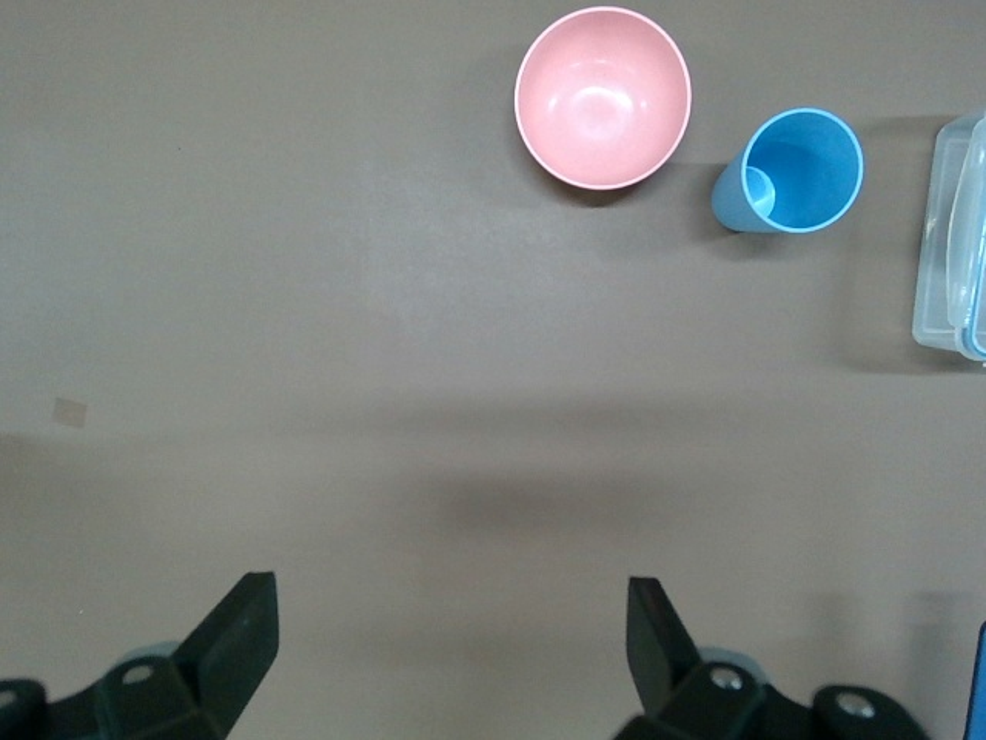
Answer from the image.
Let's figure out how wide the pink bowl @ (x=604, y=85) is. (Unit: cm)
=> roughly 13.2 centimeters
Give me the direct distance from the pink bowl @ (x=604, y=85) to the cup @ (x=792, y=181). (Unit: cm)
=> roughly 17.1 centimeters
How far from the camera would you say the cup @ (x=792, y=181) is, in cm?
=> roughly 47.7 centimeters
